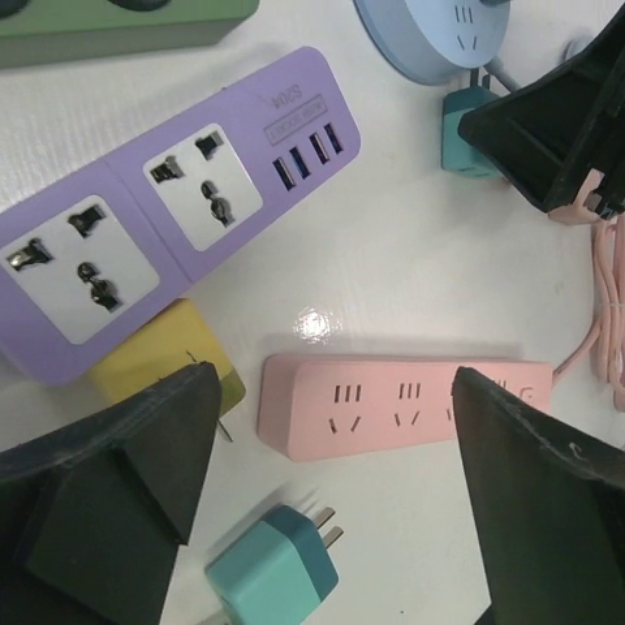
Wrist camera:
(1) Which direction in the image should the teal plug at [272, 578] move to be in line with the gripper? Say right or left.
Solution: Right
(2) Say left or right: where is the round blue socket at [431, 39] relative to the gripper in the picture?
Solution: Right
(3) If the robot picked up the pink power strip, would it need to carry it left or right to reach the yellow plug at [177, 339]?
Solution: Left
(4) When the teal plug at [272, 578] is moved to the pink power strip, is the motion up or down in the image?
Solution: Up
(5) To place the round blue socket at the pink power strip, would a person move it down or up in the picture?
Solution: Down
